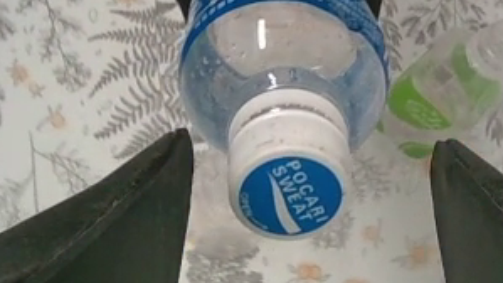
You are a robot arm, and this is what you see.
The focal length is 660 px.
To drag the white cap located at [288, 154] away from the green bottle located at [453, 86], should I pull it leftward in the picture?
yes
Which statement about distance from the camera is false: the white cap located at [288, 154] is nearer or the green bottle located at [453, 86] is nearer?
the green bottle is nearer
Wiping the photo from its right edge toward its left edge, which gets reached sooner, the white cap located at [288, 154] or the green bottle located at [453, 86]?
the green bottle
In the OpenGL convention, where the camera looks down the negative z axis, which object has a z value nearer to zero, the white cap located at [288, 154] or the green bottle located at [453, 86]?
the white cap
